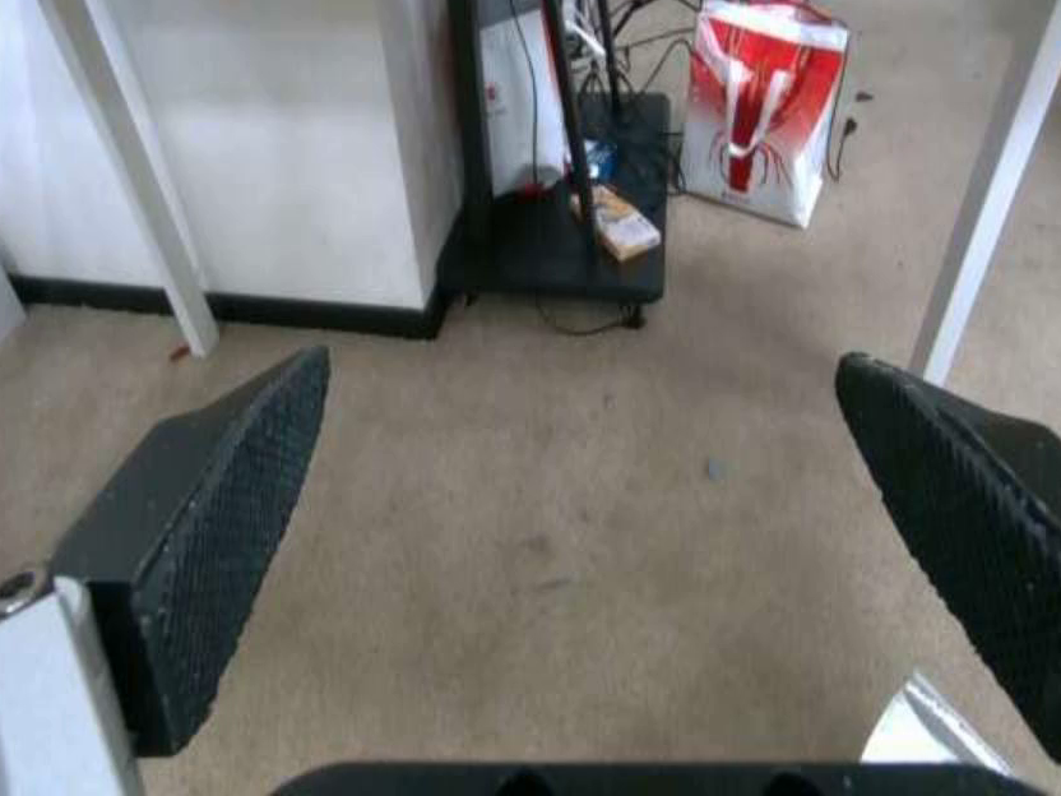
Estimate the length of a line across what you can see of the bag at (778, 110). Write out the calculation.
Actual size ≈ 27.3 cm
Edge pixels: (689, 94), (830, 120)
Size in the image = sqrt((830 - 689)^2 + (120 - 94)^2) = 143 px
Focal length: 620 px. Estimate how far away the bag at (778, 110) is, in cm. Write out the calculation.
Depth = focal length * actual size / size in the image = 620 * 27.3 / 143 = 118.4 cm
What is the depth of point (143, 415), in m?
1.040
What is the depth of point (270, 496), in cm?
9.3
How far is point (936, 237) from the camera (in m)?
1.226
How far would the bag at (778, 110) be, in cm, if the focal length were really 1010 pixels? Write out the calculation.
Depth = focal length * actual size / size in the image = 1010 * 27.3 / 143 = 192.8 cm
